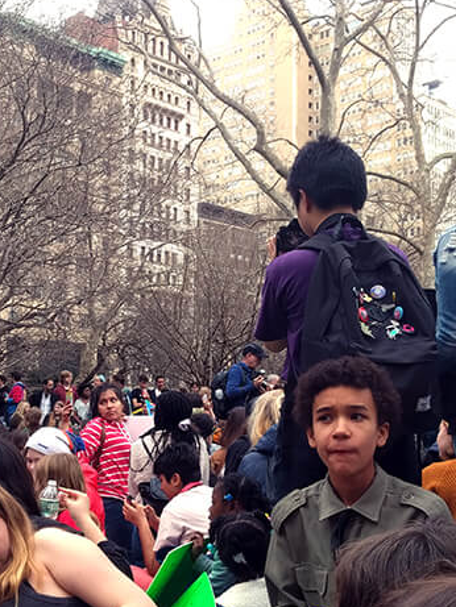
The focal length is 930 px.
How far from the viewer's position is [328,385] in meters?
3.19

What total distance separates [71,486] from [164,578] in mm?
2293

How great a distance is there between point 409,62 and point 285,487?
15.6 meters

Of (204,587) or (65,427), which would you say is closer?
(204,587)

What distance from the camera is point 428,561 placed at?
1.87 metres

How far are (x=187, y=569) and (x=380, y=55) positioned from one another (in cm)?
1565

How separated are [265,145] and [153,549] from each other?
36.6ft

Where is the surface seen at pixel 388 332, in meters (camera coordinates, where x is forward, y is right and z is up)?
(3.53, 0.59, -0.11)

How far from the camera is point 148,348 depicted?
34489mm

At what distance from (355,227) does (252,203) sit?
5037cm

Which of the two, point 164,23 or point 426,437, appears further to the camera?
point 164,23

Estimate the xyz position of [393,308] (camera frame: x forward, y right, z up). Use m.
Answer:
(3.59, 0.62, -0.02)

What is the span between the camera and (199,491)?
5308 millimetres

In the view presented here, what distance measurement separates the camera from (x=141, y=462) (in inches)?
297

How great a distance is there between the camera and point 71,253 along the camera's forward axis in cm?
1795

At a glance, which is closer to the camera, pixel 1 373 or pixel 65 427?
pixel 65 427

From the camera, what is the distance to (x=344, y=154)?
3.83 metres

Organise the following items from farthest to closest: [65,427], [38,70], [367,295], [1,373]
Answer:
1. [1,373]
2. [38,70]
3. [65,427]
4. [367,295]

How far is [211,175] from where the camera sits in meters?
28.7

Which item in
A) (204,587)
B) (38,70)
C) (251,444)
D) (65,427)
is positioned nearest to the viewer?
(204,587)

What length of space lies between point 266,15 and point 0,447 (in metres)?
15.7

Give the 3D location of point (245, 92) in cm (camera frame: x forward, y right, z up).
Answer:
(1693, 30, 377)

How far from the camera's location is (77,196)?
1671cm
